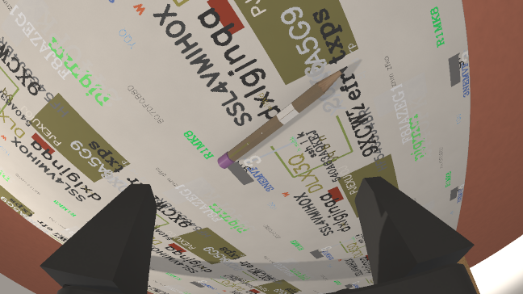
Looking down from my wrist, is the pencil off to my left? True or false?

False

How far ahead of the fingertips, along the approach axis, is the pencil? Reply in plain English.

The remaining forward travel before the fingers are even with the pencil is 3.5 in.

Is the spot at pixel (328, 14) located on the left relative to the gripper in this image? True or false?

False

depth of the spot at pixel (357, 218)
Reply in plain English.

Relative to the camera, the spot at pixel (357, 218) sits at a depth of 12.0 in.

